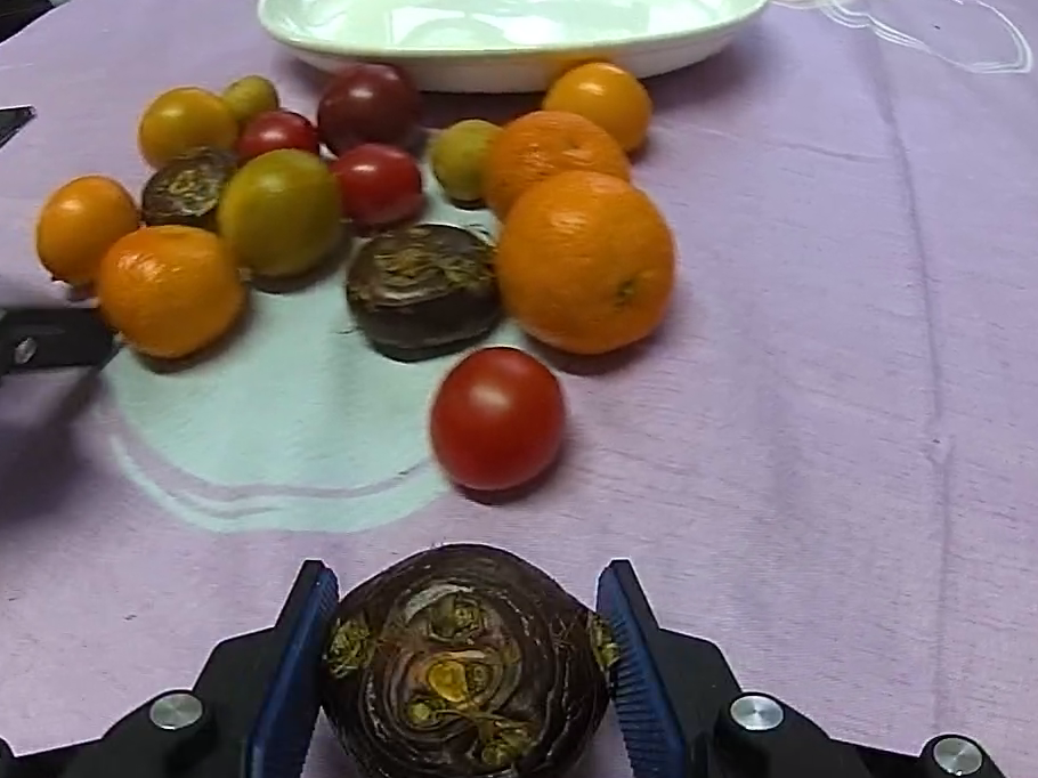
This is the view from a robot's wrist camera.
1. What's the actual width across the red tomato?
2.9 cm
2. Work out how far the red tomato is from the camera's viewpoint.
14.4 cm
